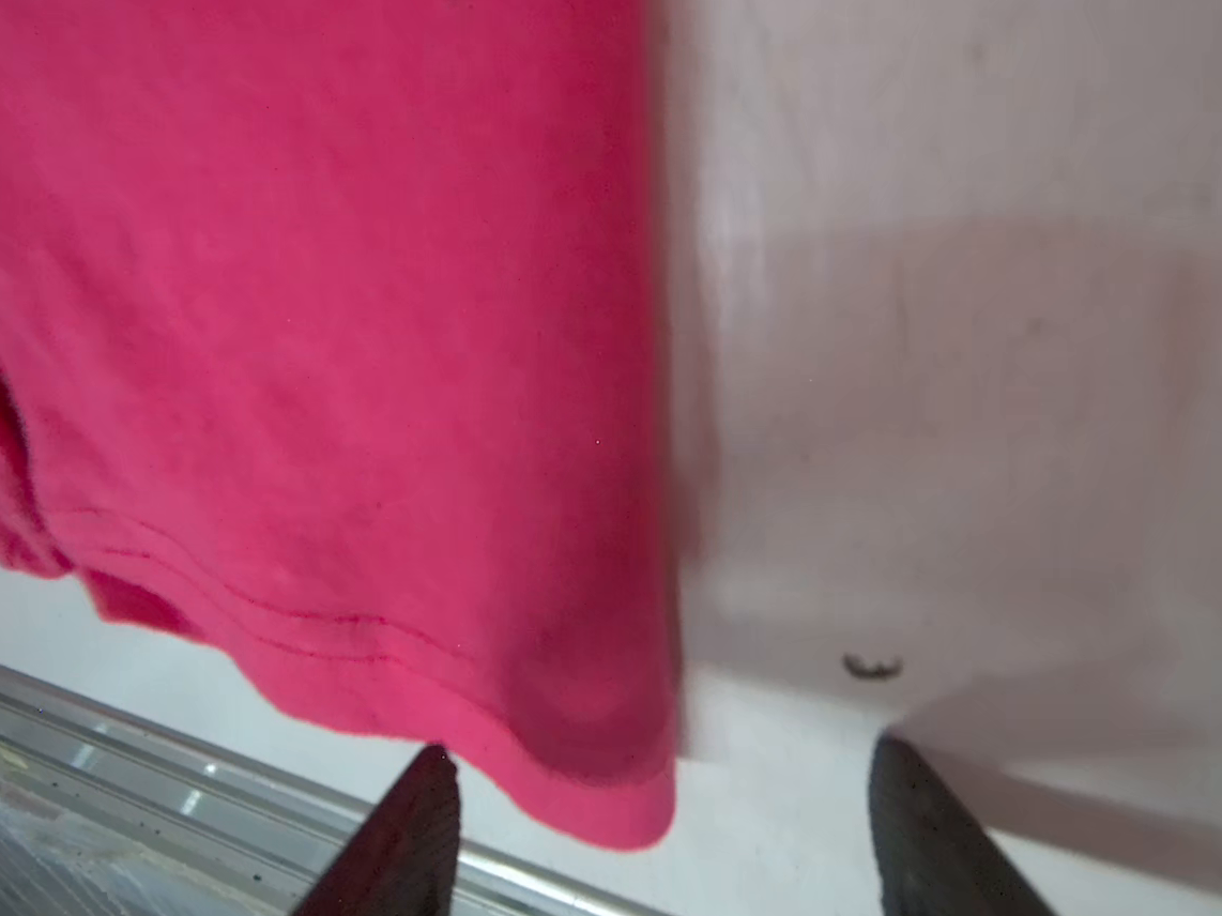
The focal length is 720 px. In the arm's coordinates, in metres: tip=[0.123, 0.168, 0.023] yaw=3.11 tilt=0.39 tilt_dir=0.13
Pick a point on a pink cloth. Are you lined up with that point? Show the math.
Pink cloth: pixel (180, 148)
Going straight down, the gripper lands at: (681, 735)
Error right in the picture ~ -0.053 m
Error up in the picture ~ 0.072 m
Picture right, in the arm's axes = (cos(yaw), sin(yaw)) = (cos(3.11), sin(3.11)) = (-1.000, 0.032)
Picture up, in the arm's axes = (-sin(yaw), cos(yaw)) = (-0.032, -1.000)
Move = error right * picture right + error up * picture up = -0.053 * (-1.000, 0.032) + 0.072 * (-0.032, -1.000) = (0.051, -0.074) m
Goal = tip + move = (0.123, 0.168) + (0.051, -0.074) = (0.174, 0.094) m
Length of the move = sqrt(0.051**2 + (-0.074)**2) = 0.090 m
Lined up (within 0.02 m)? 0.090 >= 0.02, so no
